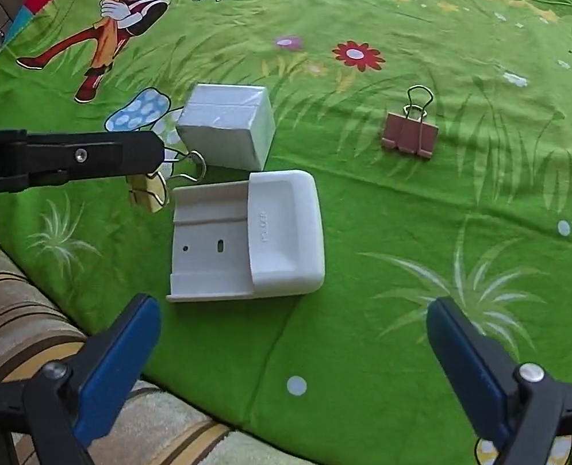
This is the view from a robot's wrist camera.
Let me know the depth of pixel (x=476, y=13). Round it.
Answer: 25 cm
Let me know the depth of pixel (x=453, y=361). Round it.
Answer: 9 cm
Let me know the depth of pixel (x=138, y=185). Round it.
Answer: 15 cm
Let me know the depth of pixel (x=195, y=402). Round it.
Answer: 17 cm
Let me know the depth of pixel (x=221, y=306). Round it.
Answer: 18 cm
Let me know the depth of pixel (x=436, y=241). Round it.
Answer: 18 cm
